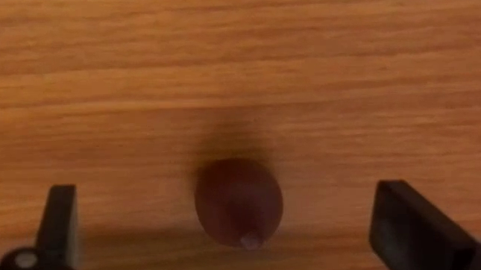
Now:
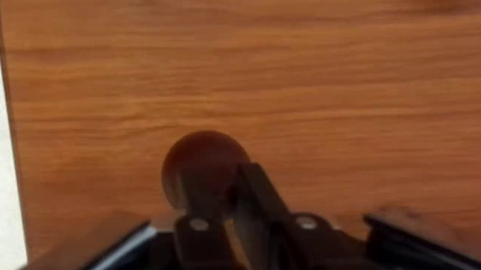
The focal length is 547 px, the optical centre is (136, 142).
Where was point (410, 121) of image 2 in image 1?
[213, 116]
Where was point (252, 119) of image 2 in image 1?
[15, 113]
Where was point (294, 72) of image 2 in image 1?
[62, 53]
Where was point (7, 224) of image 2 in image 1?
out of view
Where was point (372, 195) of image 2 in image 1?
[174, 209]
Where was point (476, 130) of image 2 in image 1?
[295, 128]
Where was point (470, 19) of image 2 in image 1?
out of view
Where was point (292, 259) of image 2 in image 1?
on the gripper
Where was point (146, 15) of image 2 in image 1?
out of view
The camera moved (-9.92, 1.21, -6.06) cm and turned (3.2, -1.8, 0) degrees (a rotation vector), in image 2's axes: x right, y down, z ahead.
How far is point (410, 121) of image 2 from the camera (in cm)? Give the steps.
Match in image 1: (213, 116)
Lens distortion: small
Without the rotation = (213, 116) rotated by (-3.2, 1.8, 0) degrees = (231, 147)
Shift in x = 231 - 410 = -179 px
Pixels from centre = 231 - 136 = 95 px
Depth = (focal length * move right - pixels from centre * move ahead) / shift = (547 * (-9.92) - 95 * (-6.06)) / (-179) = (-5426.24 - (-575.7)) / (-179) = -4850.54 / (-179) = 27.1 cm
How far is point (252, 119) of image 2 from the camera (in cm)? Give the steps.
Match in image 1: (15, 113)
Lens distortion: small
Without the rotation = (15, 113) rotated by (-3.2, 1.8, 0) degrees = (33, 144)
Shift in x = 33 - 252 = -219 px
Pixels from centre = 33 - 136 = -103 px
Depth = (focal length * move right - pixels from centre * move ahead) / shift = (547 * (-9.92) - (-103) * (-6.06)) / (-219) = (-5426.24 - 624.18) / (-219) = -6050.42 / (-219) = 27.6 cm
